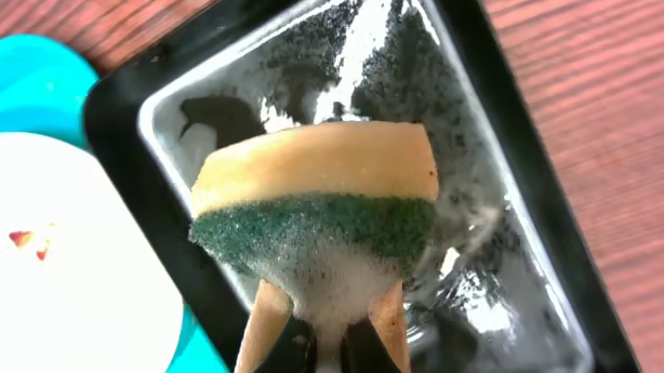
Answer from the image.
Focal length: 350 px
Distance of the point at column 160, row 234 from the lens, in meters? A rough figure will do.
about 0.19 m
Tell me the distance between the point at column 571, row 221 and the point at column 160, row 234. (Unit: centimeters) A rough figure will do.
about 21 cm
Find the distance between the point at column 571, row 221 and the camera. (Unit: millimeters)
about 167 mm
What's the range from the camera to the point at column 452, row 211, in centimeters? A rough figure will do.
about 19 cm
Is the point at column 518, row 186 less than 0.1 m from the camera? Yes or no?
no
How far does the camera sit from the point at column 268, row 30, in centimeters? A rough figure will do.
about 18 cm
